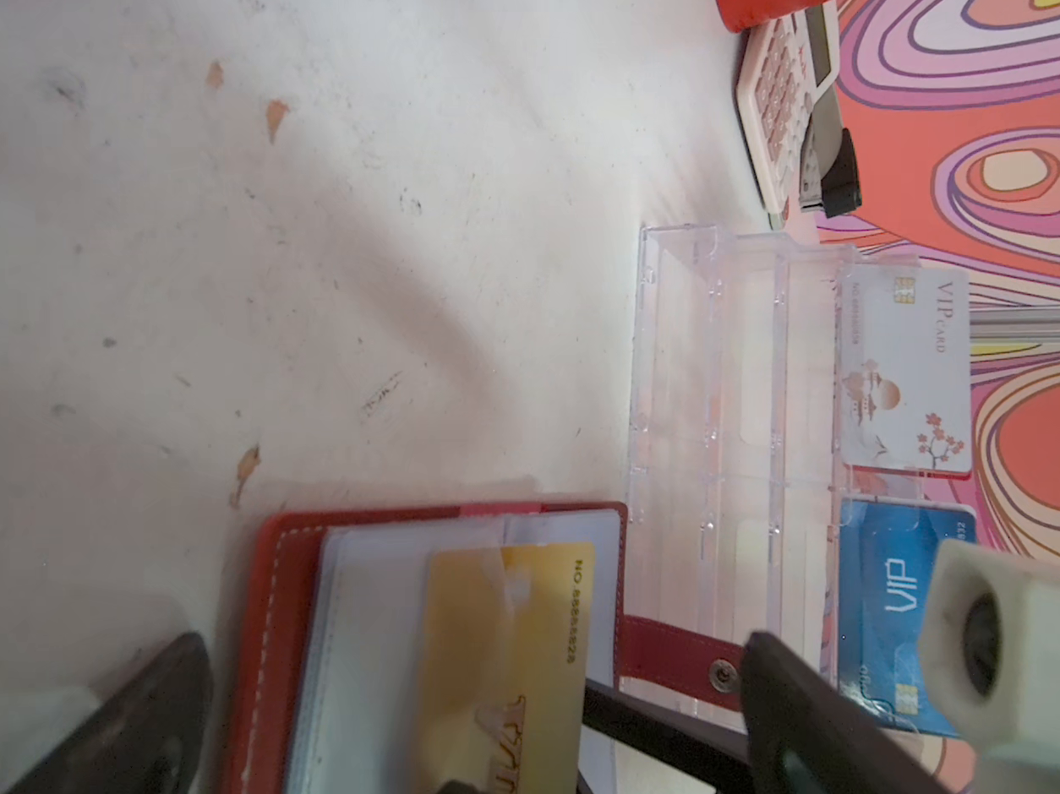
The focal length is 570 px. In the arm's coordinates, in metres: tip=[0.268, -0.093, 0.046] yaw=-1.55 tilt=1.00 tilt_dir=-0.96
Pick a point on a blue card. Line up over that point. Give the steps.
Blue card: pixel (896, 604)
Where the gripper would land: (363, 630)
Offset right in the image: about 0.235 m
Offset up in the image: about -0.051 m, ignoring height (the point only appears above the landing spot because of the viewpoint)
Image right, in the arm's axes = (cos(yaw), sin(yaw)) = (cos(-1.55), sin(-1.55)) = (0.021, -1.000)
Image up, in the arm's axes = (-sin(yaw), cos(yaw)) = (1.000, 0.021)
Move = offset right * image right + offset up * image up = 0.235 * (0.021, -1.000) + (-0.051) * (1.000, 0.021) = (-0.046, -0.236) m
New position = tip + move = (0.268, -0.093) + (-0.046, -0.236) = (0.222, -0.329) m
Length of the move = sqrt((-0.046)^2 + (-0.236)^2) = 0.240 m
Lined up already (within 0.02 m)? 0.240 >= 0.02, so no
